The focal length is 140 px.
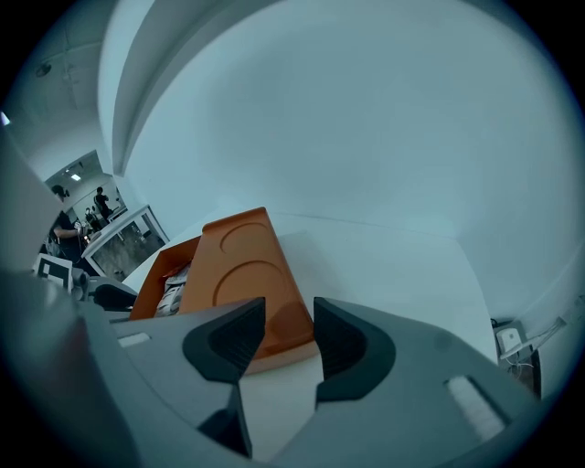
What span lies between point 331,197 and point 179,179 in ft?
2.40

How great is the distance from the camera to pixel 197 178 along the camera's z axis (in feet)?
1.61

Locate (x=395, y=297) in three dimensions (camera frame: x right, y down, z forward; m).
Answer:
(0.151, 0.096, 0.166)

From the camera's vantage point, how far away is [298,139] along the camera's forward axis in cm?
26.5

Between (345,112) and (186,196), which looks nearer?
(345,112)

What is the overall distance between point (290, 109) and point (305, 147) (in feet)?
0.29

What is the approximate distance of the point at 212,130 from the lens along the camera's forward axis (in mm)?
328

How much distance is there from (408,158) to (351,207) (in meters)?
0.16

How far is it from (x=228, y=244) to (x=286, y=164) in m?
0.24

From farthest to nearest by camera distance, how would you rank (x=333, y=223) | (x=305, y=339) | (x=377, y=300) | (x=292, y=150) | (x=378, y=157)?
(x=333, y=223), (x=292, y=150), (x=378, y=157), (x=377, y=300), (x=305, y=339)

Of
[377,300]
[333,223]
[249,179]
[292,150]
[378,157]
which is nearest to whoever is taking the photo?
[377,300]

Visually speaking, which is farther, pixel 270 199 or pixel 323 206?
pixel 270 199

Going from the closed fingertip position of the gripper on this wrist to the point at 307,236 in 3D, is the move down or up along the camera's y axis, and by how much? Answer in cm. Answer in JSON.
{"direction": "up", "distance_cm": 4.5}

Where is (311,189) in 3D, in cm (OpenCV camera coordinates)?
(4.5, -10.6, 32.9)

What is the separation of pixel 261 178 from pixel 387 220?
34.1 centimetres

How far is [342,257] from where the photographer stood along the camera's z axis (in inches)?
9.80

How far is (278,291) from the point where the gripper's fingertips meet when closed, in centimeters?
1.2

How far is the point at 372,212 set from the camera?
0.29 meters

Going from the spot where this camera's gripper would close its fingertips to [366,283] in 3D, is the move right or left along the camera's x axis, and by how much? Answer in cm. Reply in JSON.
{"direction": "right", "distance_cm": 12.4}

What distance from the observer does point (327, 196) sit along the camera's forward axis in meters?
0.32

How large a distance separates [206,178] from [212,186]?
0.04 m

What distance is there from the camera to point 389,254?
22.7 centimetres

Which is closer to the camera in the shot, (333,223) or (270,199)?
(333,223)

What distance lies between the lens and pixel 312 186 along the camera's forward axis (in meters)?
0.32

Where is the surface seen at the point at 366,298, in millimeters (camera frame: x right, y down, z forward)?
(109, 97, 179)

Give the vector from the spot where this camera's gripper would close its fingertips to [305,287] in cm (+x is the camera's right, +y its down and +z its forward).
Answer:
(2.8, 3.6, 10.8)

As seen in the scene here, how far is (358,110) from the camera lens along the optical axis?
0.18m
